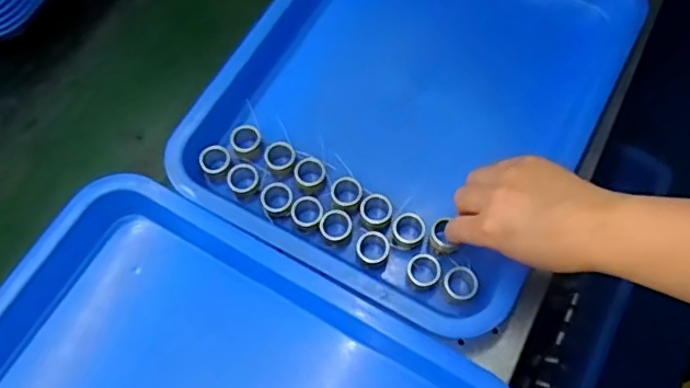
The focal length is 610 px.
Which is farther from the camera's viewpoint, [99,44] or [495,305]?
[99,44]

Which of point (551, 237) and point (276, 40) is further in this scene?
point (276, 40)

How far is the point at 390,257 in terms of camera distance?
0.488 meters

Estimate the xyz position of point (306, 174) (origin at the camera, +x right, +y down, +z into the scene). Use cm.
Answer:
(-3.2, -1.6, 50.9)

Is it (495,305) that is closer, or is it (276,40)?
(495,305)

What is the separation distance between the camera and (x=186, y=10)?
61.1cm

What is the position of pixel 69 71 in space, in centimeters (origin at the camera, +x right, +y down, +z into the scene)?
(-26.2, -11.6, 58.4)

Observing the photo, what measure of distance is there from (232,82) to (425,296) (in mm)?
239

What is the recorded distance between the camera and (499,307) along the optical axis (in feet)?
1.495

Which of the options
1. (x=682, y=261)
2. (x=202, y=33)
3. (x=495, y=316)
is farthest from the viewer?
(x=202, y=33)

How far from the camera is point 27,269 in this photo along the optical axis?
1.493 ft

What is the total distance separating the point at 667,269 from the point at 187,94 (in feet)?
1.386

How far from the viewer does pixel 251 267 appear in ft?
1.628

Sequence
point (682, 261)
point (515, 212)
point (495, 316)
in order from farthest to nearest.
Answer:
point (495, 316), point (515, 212), point (682, 261)

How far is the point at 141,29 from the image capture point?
60.3cm

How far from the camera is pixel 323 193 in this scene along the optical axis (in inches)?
19.74

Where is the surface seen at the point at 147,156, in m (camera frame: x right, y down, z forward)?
(-0.173, -0.033, 0.538)

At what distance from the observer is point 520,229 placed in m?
0.391

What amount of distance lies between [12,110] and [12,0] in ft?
0.318

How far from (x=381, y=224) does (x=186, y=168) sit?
6.42 inches

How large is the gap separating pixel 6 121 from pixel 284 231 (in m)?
0.283

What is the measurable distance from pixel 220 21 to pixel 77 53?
0.141 meters

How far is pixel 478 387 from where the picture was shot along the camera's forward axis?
0.428 m
